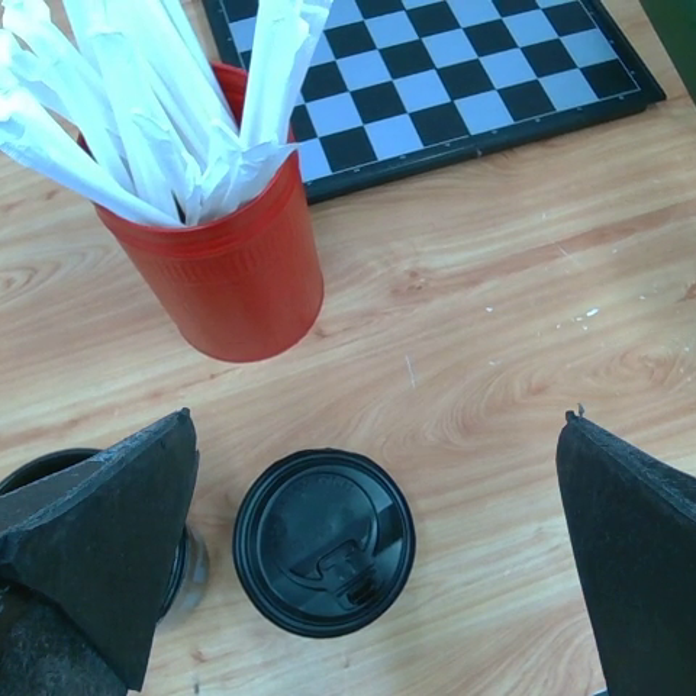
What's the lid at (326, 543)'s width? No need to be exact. approximately 9 cm
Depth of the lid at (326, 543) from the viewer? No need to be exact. approximately 32 cm
